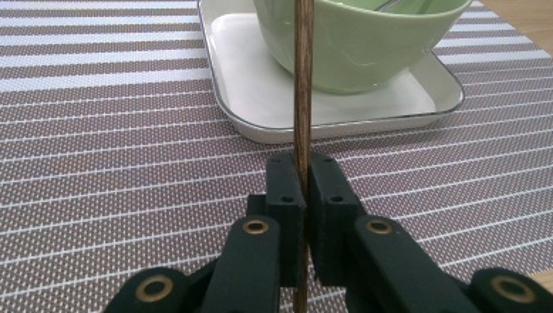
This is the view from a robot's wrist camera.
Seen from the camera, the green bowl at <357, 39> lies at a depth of 0.15 m.
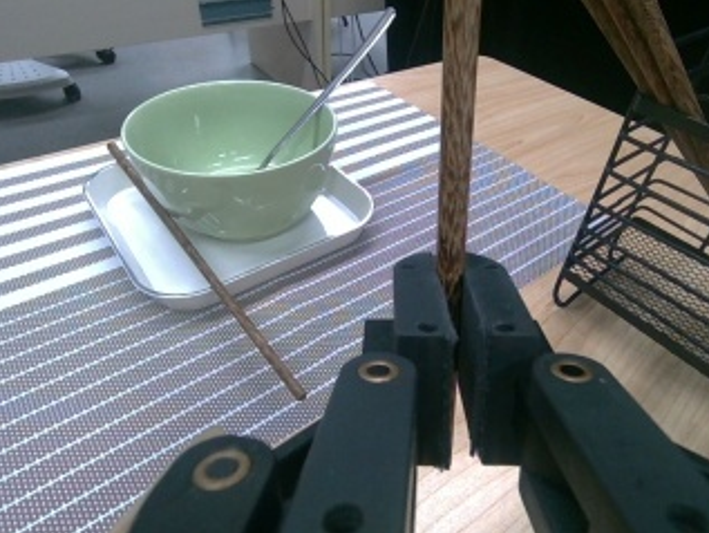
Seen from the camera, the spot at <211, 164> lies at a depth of 0.34 m.
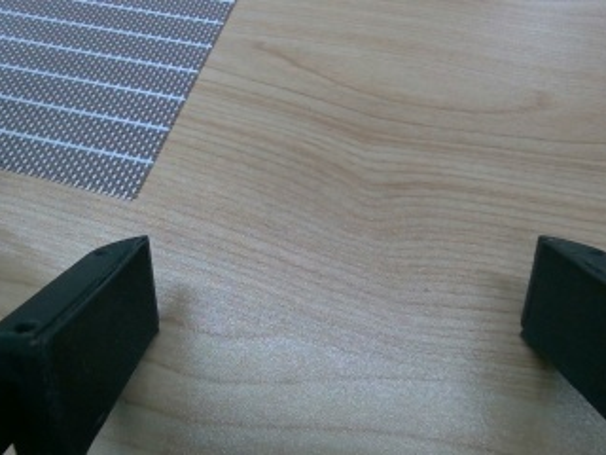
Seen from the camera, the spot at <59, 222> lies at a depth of 0.11 m.
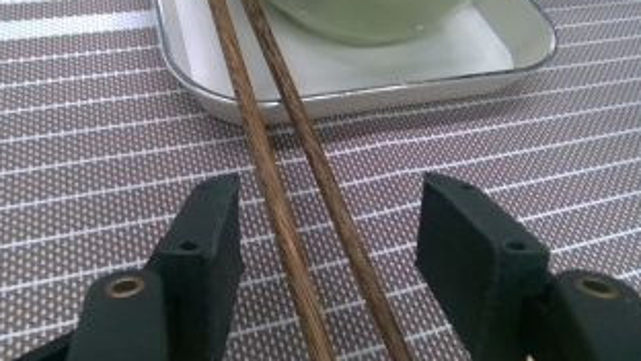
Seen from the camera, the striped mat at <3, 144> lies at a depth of 0.13 m.
